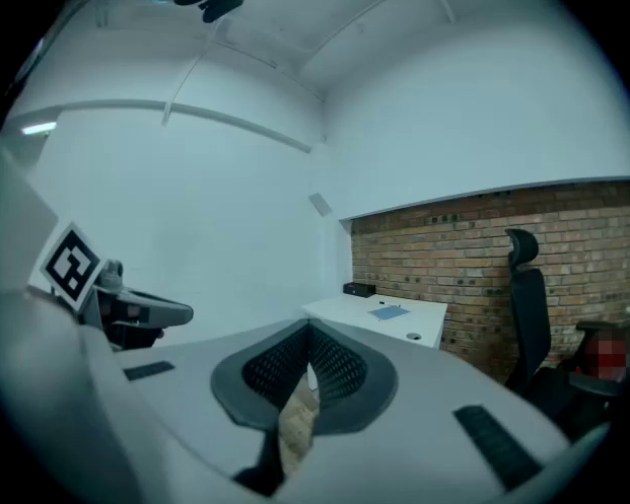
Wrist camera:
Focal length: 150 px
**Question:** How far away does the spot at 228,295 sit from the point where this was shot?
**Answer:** Estimated at 89.0 cm.

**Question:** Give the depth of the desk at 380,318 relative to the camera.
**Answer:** 75.8 cm from the camera.

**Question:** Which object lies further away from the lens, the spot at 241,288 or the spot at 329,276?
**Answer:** The spot at 329,276, it's more distant.

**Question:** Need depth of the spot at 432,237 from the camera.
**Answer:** Looks like 88.9 cm.

